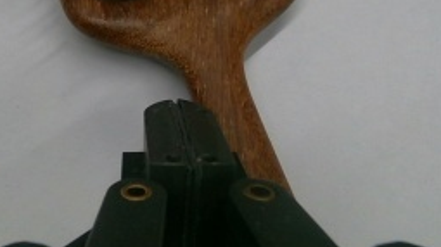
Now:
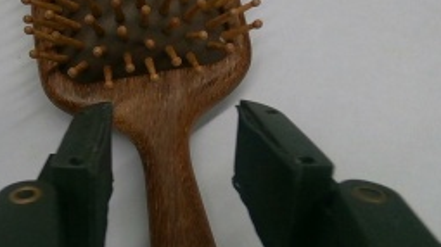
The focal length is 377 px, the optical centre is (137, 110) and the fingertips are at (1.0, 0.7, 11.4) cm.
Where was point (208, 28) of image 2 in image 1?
out of view
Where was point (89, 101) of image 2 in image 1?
[122, 22]
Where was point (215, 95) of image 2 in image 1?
[270, 10]
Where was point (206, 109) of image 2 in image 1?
[262, 26]
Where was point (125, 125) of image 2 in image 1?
[167, 47]
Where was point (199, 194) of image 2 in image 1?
[261, 120]
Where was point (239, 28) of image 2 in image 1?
out of view
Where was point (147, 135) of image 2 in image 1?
[195, 56]
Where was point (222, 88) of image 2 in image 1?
[278, 2]
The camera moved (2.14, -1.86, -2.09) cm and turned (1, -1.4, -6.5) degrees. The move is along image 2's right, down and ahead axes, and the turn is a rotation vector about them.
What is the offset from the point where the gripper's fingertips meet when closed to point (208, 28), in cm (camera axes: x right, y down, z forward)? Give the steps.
Same point in image 1: out of view, so can't triangulate
Depth ≈ 13.3 cm
Right of the camera = (x − centre x) × depth / focal length = (208 − 137) × 13.3 / 377 = 2.5 cm
Down from the camera = (y − centre y) × depth / focal length = (28 − 110) × 13.3 / 377 = -2.9 cm
Offset = (right, down, depth) − fingertips = (2.5, -2.9, 13.3) − (1.0, 0.7, 11.4) = (1.5, -3.6, 1.9) cm
Between the fingers? no
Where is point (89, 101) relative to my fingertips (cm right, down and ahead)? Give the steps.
Same point in image 1: (122, 22)
Lens distortion: small
Corrected for the turn = (122, 22) rotated by (-1, 1.4, 6.5) degrees = (141, 28)
Shift in y = 28 − 101 = -73 px
Pixels from centre = 28 − 110 = -82 px
Depth = (focal length × move down − pixels from centre × move ahead) / shift = (377 × (-1.86) − (-82) × (-2.09)) / (-73) = (-701.22 − 171.38) / (-73) = -872.6 / (-73) = 12.0 cm
Right of the camera = (x − centre x) × depth / focal length = (89 − 137) × 12.0 / 377 = -1.5 cm
Down from the camera = (y − centre y) × depth / focal length = (101 − 110) × 12.0 / 377 = -0.3 cm
Offset = (right, down, depth) − fingertips = (-1.5, -0.3, 12.0) − (1.0, 0.7, 11.4) = (-2.5, -1.0, 0.6) cm
Between the fingers? maybe
